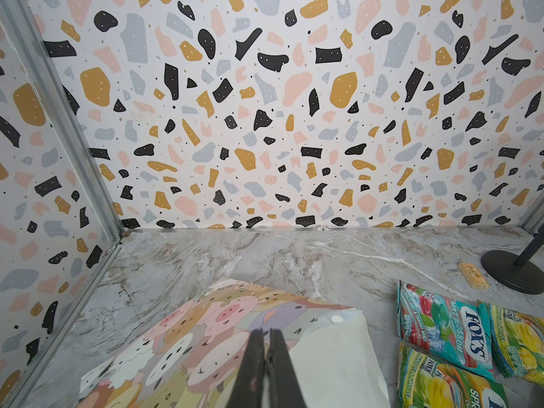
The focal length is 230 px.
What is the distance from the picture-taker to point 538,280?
49.5 cm

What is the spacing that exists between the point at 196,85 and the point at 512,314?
72.4 centimetres

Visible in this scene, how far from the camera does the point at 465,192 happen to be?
63.9 cm

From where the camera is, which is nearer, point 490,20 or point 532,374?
point 532,374

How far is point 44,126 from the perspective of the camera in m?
0.446

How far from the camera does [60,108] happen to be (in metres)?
0.449

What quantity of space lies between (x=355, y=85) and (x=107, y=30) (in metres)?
0.477

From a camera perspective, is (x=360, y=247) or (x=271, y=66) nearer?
(x=271, y=66)

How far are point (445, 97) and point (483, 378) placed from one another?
498 mm

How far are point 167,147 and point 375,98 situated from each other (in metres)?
0.477

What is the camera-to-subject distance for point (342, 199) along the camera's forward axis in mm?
636

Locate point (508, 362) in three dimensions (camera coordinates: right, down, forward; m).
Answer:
(0.377, 0.235, 0.353)

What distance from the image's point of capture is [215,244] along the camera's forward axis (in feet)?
1.894

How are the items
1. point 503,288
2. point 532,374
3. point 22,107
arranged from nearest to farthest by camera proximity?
1. point 532,374
2. point 22,107
3. point 503,288

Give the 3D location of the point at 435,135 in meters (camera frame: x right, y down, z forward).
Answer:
(0.387, -0.151, 0.554)

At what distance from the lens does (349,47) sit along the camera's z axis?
0.458 m

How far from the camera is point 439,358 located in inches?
14.38

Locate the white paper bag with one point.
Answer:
[195,339]
